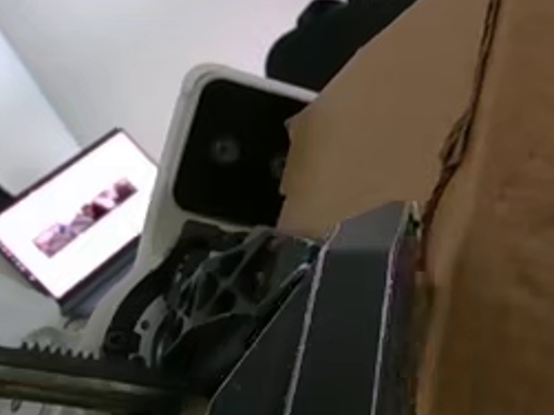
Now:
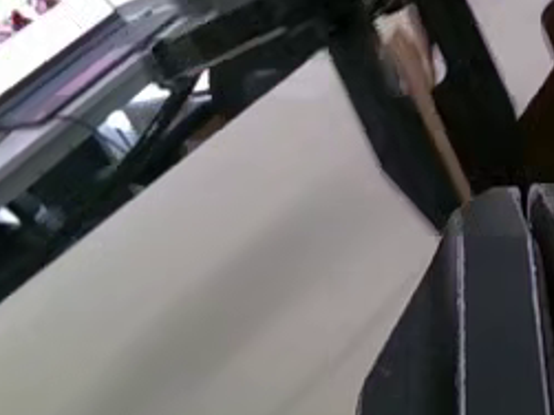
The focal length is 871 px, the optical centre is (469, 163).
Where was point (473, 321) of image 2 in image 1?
on the gripper
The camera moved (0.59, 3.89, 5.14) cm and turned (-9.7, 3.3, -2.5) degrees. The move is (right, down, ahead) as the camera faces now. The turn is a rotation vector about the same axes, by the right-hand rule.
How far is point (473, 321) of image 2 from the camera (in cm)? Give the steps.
Match in image 1: it moves with the camera, so can't triangulate
Depth: about 6.9 cm
